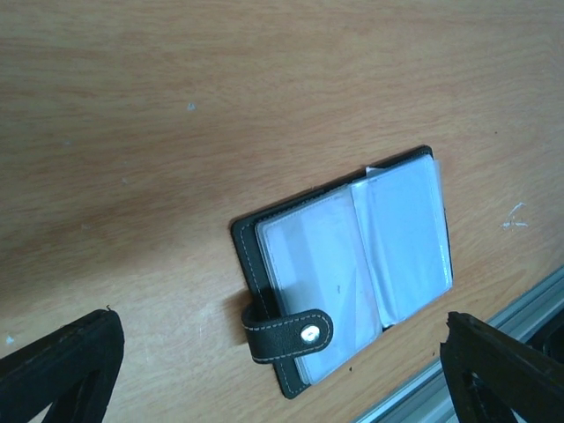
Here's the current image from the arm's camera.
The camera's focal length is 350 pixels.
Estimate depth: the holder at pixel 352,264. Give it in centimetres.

Its depth is about 19.8 centimetres.

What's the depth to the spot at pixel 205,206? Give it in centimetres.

16.1 centimetres from the camera.

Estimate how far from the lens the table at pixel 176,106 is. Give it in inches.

6.0 inches from the camera.

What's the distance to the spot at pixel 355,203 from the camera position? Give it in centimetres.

I'd estimate 19.8 centimetres.

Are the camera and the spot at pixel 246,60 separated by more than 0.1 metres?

yes

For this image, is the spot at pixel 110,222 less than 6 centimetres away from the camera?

no

